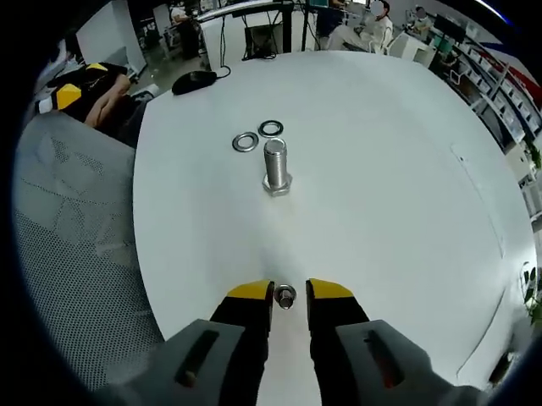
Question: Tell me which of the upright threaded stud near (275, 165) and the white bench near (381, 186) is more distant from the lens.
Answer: the white bench

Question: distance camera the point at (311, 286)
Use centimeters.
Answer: 10.0 cm

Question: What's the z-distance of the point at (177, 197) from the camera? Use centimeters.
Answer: 19.4 cm

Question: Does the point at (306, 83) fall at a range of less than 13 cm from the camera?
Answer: no

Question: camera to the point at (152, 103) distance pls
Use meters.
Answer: 0.302 m

